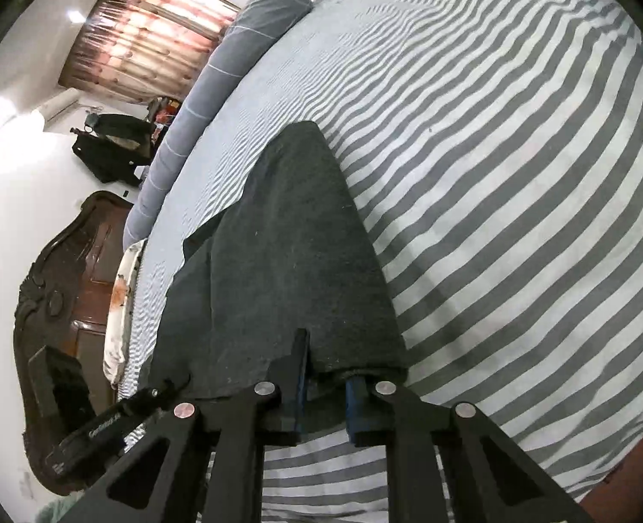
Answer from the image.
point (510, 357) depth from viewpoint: 3.0 in
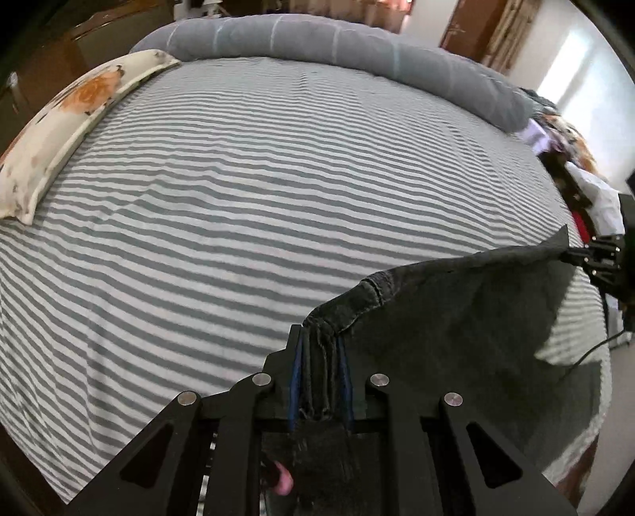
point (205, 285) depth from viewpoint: 8.3 in
